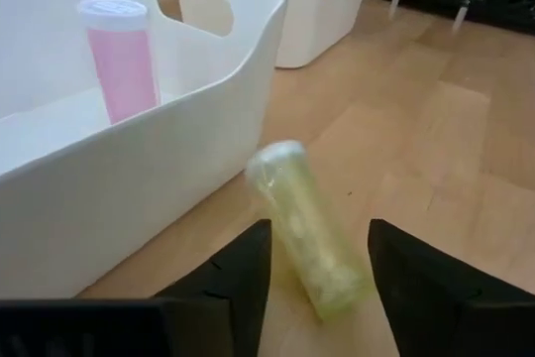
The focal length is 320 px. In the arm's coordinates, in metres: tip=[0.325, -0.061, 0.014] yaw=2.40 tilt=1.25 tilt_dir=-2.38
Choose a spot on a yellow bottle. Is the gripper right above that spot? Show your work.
Yellow bottle: pixel (307, 241)
Spot straight below the gripper: (314, 250)
Error right in the image: about -0.003 m
Error up in the image: about 0.003 m
Image right, in the arm's axes = (cos(yaw), sin(yaw)) = (cos(2.40), sin(2.40)) = (-0.737, 0.675)
Image up, in the arm's axes = (-sin(yaw), cos(yaw)) = (-0.675, -0.737)
Move = error right * image right + error up * image up = -0.003 * (-0.737, 0.675) + 0.003 * (-0.675, -0.737) = (0.000, -0.004) m
New position = tip + move = (0.325, -0.061) + (0.000, -0.004) = (0.325, -0.065) m
Distance to move = sqrt(0.000^2 + (-0.004)^2) = 0.004 m
Lined up (within 0.02 m)? 0.004 < 0.02, so yes
